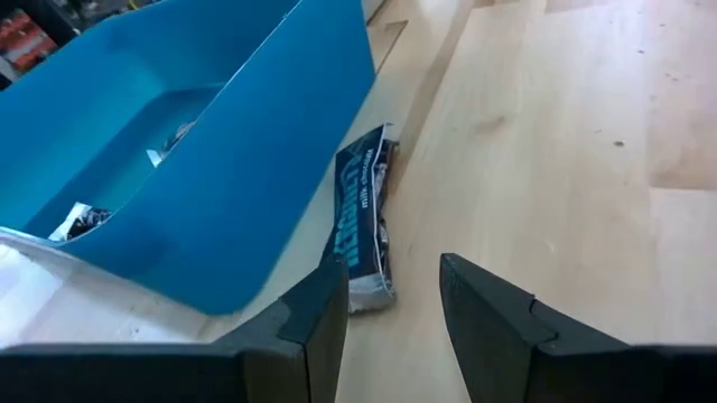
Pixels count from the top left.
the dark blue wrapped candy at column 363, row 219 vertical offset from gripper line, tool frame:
Up by 5 mm
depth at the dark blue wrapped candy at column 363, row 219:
132 mm
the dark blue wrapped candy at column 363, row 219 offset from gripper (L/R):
Left by 10 mm
